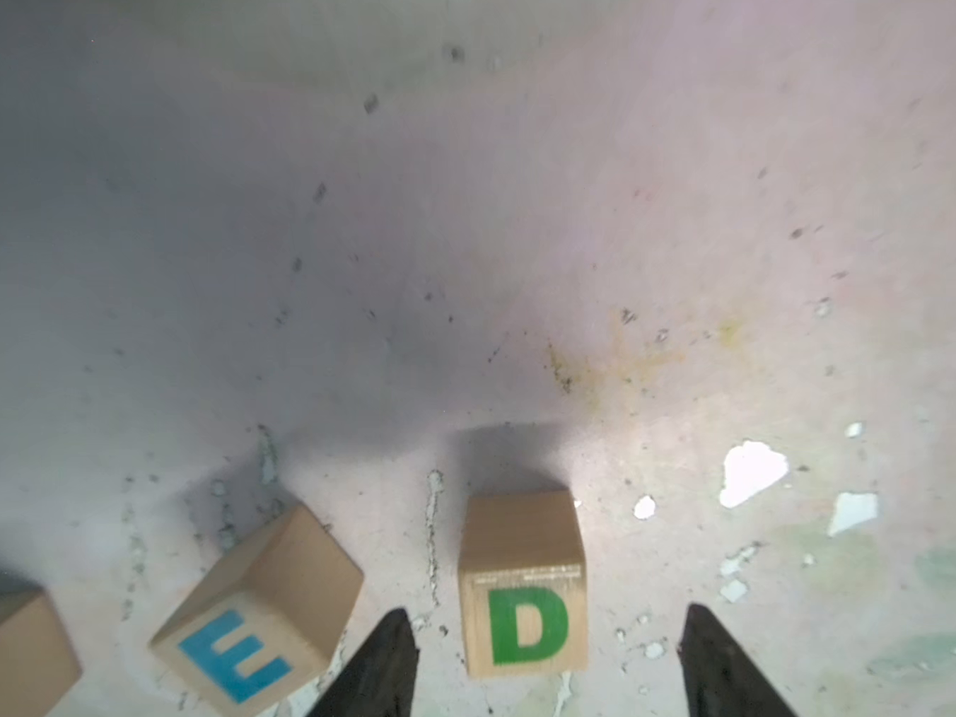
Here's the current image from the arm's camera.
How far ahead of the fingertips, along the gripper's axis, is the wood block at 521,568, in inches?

Around 0.4 in to go.

